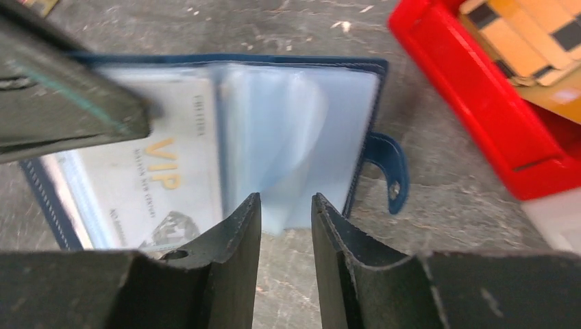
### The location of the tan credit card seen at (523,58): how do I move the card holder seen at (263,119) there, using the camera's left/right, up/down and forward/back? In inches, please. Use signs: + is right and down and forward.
5.3, -1.5, 1.3

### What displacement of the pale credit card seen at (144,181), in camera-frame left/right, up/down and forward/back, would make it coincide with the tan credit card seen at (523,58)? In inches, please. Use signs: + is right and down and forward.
7.4, -2.5, 1.1

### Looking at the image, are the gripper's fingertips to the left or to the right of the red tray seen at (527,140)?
left

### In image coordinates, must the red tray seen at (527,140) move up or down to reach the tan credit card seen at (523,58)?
up

